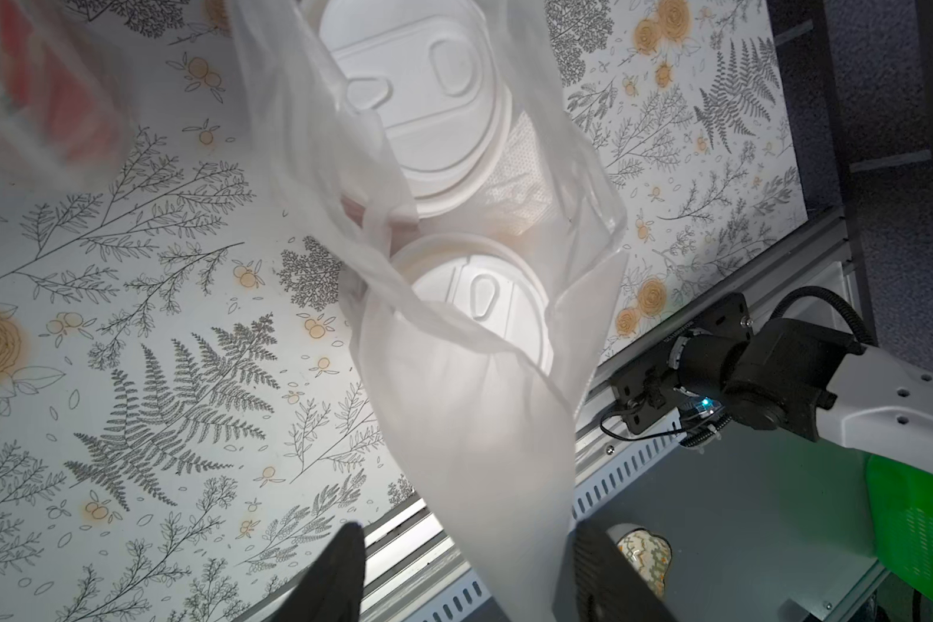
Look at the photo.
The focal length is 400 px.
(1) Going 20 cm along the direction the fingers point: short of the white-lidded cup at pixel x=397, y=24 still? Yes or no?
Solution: no
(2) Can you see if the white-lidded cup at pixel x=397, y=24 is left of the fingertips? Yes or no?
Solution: yes
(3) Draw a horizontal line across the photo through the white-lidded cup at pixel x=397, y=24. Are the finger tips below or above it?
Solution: below
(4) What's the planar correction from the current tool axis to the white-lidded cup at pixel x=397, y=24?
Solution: left 2.3 cm, up 11.0 cm
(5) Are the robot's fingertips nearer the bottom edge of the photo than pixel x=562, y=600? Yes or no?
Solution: no
